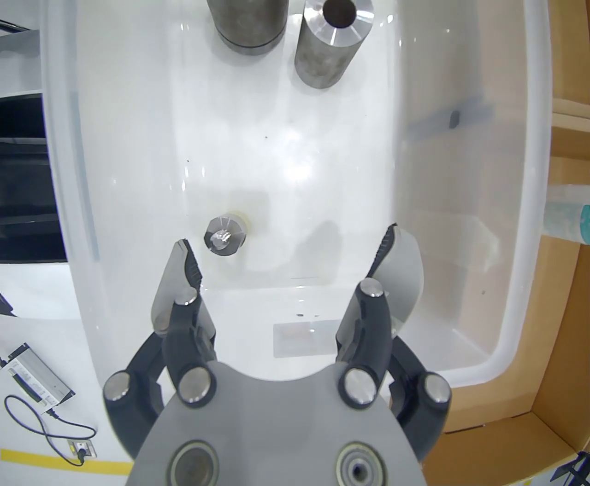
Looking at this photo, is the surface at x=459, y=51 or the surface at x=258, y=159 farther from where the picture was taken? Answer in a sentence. Of the surface at x=459, y=51 and the surface at x=258, y=159, the one sitting further away is the surface at x=258, y=159.
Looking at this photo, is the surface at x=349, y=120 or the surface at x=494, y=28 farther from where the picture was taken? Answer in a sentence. Of the surface at x=349, y=120 and the surface at x=494, y=28, the one sitting further away is the surface at x=349, y=120.
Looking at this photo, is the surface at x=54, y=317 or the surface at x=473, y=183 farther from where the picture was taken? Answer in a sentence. Of the surface at x=54, y=317 and the surface at x=473, y=183, the one sitting further away is the surface at x=54, y=317.
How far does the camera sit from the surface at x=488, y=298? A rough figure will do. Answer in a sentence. The range from the camera to the surface at x=488, y=298 is 11 centimetres.
